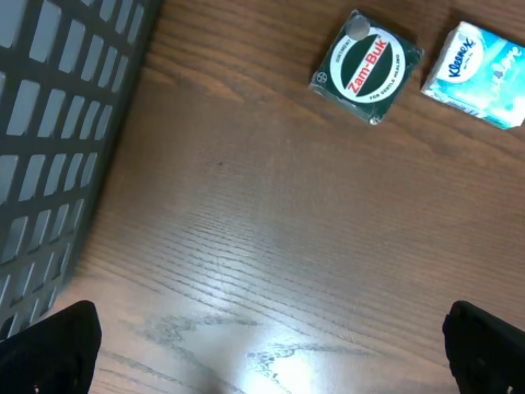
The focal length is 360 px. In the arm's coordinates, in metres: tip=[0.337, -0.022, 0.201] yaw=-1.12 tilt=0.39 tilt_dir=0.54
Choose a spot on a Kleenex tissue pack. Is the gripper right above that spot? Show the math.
Kleenex tissue pack: at (488, 76)
Going straight down, the gripper lands at: (276, 221)
Gap right in the picture ≈ 0.155 m
Gap up in the picture ≈ 0.114 m
Picture right, in the arm's axes = (cos(yaw), sin(yaw)) = (cos(-1.12), sin(-1.12)) = (0.436, -0.900)
Picture up, in the arm's axes = (-sin(yaw), cos(yaw)) = (0.900, 0.436)
Move = gap right × picture right + gap up × picture up = 0.155 × (0.436, -0.900) + 0.114 × (0.900, 0.436) = (0.170, -0.090) m
Target = tip + move = (0.337, -0.022) + (0.170, -0.090) = (0.507, -0.112) m
Distance to move = √(0.170² + (-0.090)²) = 0.192 m
Lined up (within 0.02 m)? 0.192 ≥ 0.02, so no
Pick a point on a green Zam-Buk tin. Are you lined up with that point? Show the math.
Green Zam-Buk tin: at (361, 76)
Going straight down, the gripper lands at: (276, 221)
Gap right in the picture ≈ 0.063 m
Gap up in the picture ≈ 0.114 m
Picture right, in the arm's axes = (cos(yaw), sin(yaw)) = (cos(-1.12), sin(-1.12)) = (0.436, -0.900)
Picture up, in the arm's axes = (-sin(yaw), cos(yaw)) = (0.900, 0.436)
Move = gap right × picture right + gap up × picture up = 0.063 × (0.436, -0.900) + 0.114 × (0.900, 0.436) = (0.130, -0.007) m
Target = tip + move = (0.337, -0.022) + (0.130, -0.007) = (0.467, -0.029) m
Distance to move = √(0.130² + (-0.007)²) = 0.130 m
Lined up (within 0.02 m)? 0.130 ≥ 0.02, so no
